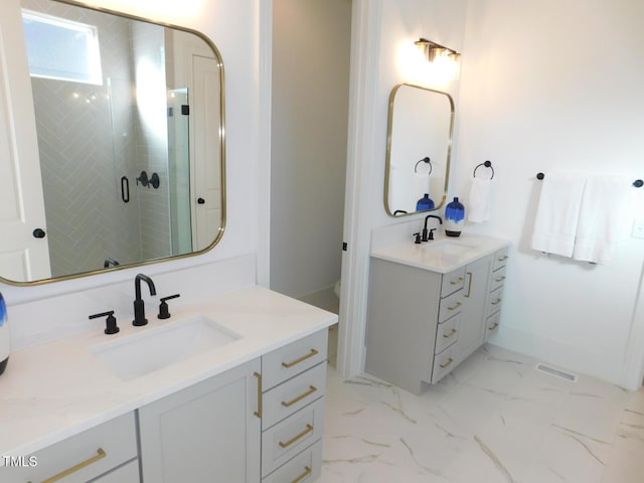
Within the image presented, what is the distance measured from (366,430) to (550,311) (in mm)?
1659

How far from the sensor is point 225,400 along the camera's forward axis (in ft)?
4.38

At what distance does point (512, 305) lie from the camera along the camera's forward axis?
10.4 ft

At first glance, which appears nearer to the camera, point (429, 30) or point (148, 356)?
point (148, 356)

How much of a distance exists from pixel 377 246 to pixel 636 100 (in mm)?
1769

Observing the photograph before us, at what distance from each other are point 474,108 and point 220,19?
7.06 ft

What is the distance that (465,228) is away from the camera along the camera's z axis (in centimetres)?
331

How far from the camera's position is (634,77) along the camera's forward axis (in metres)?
2.50

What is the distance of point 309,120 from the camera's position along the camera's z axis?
137 inches

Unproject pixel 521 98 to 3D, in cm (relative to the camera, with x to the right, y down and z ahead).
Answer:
(139, -100, 293)

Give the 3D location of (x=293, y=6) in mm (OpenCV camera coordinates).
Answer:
(-217, -1775, 3168)

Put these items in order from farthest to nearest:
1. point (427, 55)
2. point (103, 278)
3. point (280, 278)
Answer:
point (280, 278) > point (427, 55) > point (103, 278)

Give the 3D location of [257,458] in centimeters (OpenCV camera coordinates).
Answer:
(-23, 77, 149)

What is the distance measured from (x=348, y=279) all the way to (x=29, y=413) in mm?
1820

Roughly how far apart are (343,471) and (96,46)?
1.98 m

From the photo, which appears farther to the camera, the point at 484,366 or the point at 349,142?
the point at 484,366

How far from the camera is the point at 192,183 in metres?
1.69

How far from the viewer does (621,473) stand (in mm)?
1995

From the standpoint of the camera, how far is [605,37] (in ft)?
8.41

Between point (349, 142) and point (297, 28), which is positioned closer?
point (349, 142)

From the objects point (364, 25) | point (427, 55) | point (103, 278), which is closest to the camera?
point (103, 278)

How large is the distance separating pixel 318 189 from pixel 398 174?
1103 mm

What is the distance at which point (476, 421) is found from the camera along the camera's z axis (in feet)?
7.68
